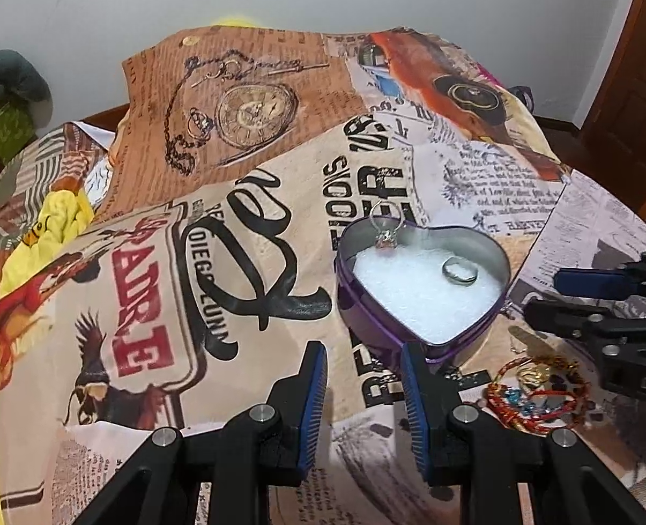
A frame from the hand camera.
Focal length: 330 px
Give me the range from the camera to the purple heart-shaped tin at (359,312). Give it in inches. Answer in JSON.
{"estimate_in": 6.4}
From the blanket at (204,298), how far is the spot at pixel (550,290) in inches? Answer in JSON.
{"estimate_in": 9.4}
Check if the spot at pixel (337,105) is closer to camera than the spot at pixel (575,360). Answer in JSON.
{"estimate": false}
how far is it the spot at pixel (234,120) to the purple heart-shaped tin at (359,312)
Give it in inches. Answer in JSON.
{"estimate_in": 16.2}
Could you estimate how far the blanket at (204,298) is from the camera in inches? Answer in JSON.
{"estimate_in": 8.2}
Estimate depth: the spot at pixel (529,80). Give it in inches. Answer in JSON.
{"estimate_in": 54.3}
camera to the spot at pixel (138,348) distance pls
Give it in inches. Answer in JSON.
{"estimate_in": 7.0}
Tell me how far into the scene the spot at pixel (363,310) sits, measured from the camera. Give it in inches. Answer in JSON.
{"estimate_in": 6.2}
